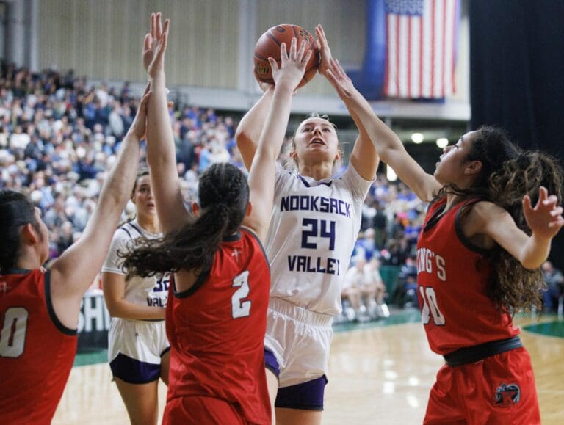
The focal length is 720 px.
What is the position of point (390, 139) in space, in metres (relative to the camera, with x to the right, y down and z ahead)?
(0.52, -0.35, 3.45)

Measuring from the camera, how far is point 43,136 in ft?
45.6

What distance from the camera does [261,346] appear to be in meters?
2.46

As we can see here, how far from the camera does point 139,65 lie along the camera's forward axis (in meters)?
21.7

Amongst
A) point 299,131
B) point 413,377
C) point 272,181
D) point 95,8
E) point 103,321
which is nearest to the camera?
point 272,181

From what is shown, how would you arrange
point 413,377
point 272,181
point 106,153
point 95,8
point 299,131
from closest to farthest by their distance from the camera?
point 272,181, point 299,131, point 413,377, point 106,153, point 95,8

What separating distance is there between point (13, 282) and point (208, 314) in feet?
1.97

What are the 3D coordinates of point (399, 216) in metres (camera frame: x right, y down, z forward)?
(2.99, 0.09, 18.14)

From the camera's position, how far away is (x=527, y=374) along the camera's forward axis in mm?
2797

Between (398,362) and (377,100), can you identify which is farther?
(377,100)

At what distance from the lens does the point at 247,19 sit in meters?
22.6

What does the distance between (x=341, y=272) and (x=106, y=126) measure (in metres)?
13.1

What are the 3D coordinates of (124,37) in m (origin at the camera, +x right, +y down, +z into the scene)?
(-4.77, -5.31, 21.64)

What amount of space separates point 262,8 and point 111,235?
21472 mm

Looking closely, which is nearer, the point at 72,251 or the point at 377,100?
the point at 72,251

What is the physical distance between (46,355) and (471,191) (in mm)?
1755

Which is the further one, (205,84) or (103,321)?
(205,84)

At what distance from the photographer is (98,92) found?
16.5 meters

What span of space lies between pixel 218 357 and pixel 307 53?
63.6 inches

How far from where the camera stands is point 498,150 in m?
2.94

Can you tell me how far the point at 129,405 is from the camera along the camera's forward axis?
12.7ft

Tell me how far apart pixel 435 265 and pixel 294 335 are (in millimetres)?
803

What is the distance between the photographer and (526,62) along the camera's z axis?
51.1 feet
